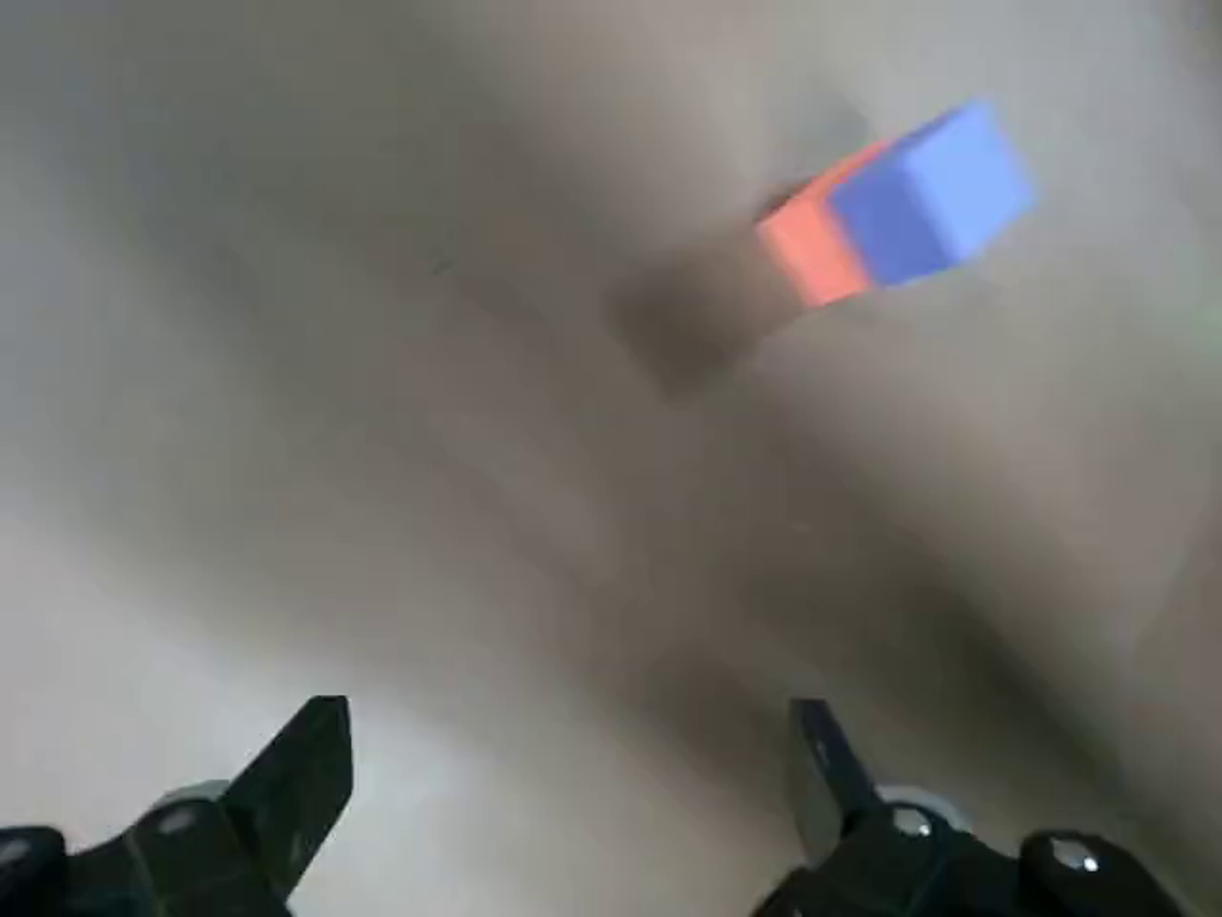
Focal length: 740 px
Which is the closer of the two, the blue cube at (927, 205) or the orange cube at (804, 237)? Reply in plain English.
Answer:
Comparing the blue cube at (927, 205) with the orange cube at (804, 237), the nearer to the camera is the blue cube.
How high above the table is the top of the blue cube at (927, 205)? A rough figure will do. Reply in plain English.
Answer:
The top of the blue cube at (927, 205) is 5in above the table.
